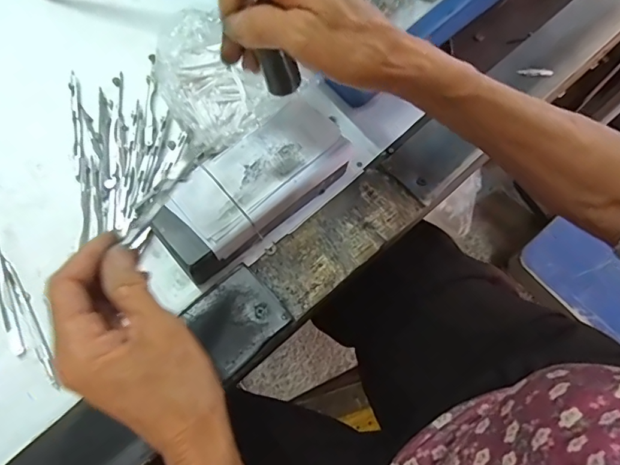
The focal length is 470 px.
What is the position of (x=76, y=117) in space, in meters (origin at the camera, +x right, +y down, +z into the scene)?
(-0.202, -0.099, 0.390)

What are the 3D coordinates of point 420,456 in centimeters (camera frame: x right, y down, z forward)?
(7.8, 15.9, 33.7)

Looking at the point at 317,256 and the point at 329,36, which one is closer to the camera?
the point at 329,36

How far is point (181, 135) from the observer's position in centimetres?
39.0

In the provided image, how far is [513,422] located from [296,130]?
242mm

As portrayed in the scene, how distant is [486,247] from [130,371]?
1028 mm

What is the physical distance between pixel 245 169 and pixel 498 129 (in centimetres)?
16.6

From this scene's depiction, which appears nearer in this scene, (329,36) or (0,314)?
(329,36)

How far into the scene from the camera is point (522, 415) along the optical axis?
0.29 m

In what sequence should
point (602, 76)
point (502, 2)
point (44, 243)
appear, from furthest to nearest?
point (602, 76)
point (502, 2)
point (44, 243)

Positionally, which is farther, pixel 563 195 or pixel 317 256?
pixel 317 256

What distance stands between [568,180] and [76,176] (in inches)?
14.00

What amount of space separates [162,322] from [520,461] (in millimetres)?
216

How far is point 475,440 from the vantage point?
0.31 metres

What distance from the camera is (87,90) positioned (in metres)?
0.41

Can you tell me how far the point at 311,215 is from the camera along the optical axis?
0.38 meters

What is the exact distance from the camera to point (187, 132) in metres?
0.39

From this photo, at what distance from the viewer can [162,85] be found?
0.40 meters

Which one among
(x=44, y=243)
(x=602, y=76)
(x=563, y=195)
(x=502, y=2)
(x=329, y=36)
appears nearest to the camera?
(x=329, y=36)

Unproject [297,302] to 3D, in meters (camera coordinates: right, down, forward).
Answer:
(-0.010, 0.052, 0.347)

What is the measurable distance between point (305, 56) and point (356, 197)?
0.15 m

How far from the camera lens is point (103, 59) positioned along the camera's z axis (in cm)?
42.2

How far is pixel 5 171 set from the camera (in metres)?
0.38
